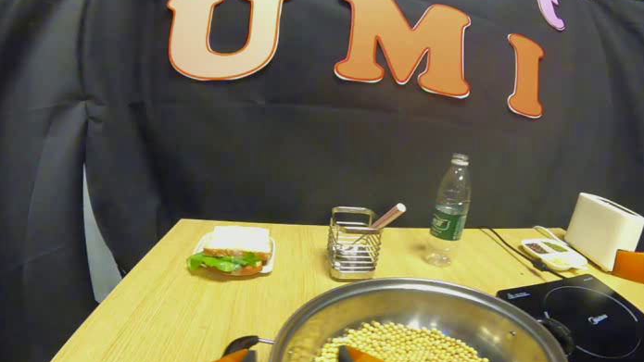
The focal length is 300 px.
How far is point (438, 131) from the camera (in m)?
0.674
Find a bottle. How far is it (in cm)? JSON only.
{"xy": [453, 200], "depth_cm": 46.7}
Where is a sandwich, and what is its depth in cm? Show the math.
Position in the image: (234, 253)
Endpoints: (202, 250), (271, 250)
Size in pixels = 271 - 202 = 69 px
True size ≈ 10.5 cm
Distance from the camera = focal length × true size / size in pixels = 300 × 10.5 / 69 = 45.7 cm
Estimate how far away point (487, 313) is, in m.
0.262
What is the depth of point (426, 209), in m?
0.750
